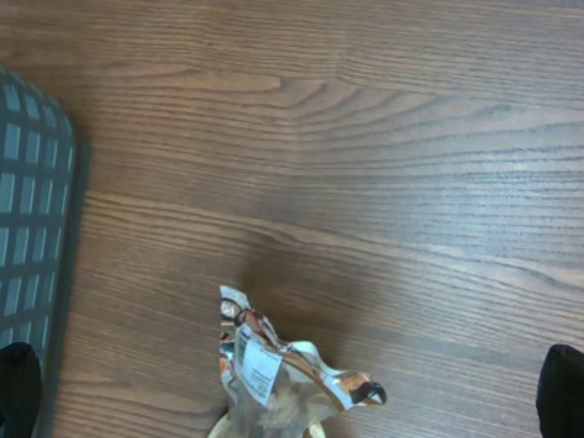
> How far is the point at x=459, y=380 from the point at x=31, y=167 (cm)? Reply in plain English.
About 35.5 cm.
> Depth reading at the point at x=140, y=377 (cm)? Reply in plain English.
Roughly 41.4 cm from the viewpoint.
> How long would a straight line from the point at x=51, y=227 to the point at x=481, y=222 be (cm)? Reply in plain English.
Straight line: 33.4 cm.
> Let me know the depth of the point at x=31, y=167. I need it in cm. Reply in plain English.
It's 33.0 cm away.
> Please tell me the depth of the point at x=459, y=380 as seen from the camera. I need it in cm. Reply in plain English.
Close to 37.0 cm.
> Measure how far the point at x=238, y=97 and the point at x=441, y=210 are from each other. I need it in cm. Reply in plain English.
Just about 19.5 cm.
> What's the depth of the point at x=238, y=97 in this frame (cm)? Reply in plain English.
Maybe 40.9 cm.
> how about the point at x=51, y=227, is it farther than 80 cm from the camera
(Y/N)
N.
